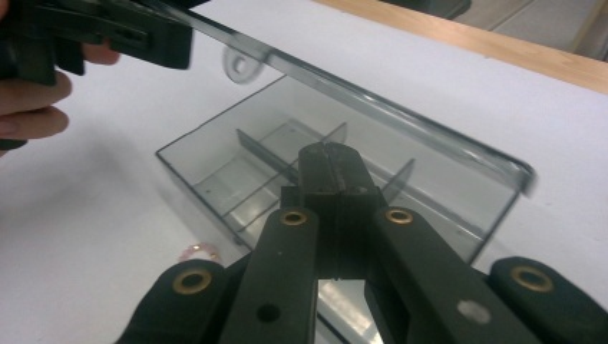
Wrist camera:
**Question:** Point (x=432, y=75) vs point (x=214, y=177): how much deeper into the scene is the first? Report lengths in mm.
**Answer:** 70 mm

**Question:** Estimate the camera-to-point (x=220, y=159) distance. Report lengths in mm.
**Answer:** 245 mm

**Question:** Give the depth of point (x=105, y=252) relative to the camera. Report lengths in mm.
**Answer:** 207 mm

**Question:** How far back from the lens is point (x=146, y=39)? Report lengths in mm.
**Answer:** 146 mm

